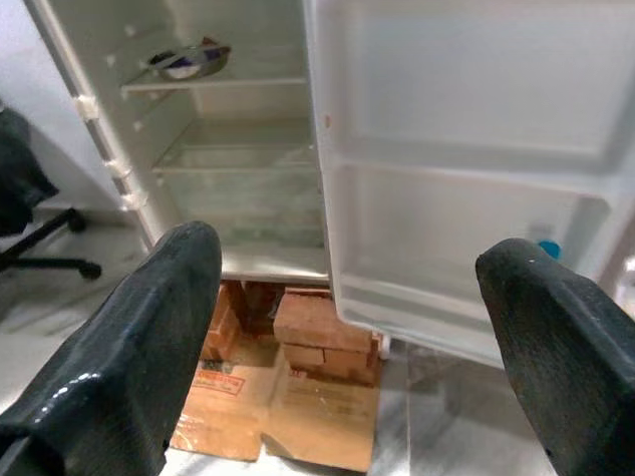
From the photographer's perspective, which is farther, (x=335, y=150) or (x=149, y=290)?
(x=335, y=150)

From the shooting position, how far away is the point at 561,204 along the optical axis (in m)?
0.46

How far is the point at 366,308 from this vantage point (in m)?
0.67

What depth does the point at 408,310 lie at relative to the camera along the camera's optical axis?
24.88 inches

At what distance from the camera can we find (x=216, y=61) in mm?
708

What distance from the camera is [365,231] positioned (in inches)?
24.16

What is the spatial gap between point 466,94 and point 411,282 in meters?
0.30

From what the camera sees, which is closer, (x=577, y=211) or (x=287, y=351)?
(x=577, y=211)

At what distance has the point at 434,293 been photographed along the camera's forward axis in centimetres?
61.4

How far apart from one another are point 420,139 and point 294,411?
0.67 meters

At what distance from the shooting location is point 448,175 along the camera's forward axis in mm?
464

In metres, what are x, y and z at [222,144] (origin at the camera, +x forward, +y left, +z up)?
(0.936, 0.221, 0.216)

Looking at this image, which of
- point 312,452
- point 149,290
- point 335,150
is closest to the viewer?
point 149,290

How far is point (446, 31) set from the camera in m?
0.40

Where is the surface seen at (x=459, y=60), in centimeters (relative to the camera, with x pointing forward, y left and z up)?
(41.5, -14.6, 18.3)

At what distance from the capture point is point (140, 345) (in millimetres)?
62

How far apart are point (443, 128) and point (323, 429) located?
665mm

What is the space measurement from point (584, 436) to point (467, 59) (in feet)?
1.38

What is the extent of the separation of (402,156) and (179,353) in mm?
446

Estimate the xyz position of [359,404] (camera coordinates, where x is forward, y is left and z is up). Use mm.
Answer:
(891, -92, -364)

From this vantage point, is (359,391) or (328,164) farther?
(359,391)

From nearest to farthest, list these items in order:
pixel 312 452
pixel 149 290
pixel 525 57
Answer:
pixel 149 290
pixel 525 57
pixel 312 452

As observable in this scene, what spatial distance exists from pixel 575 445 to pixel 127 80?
87.8cm
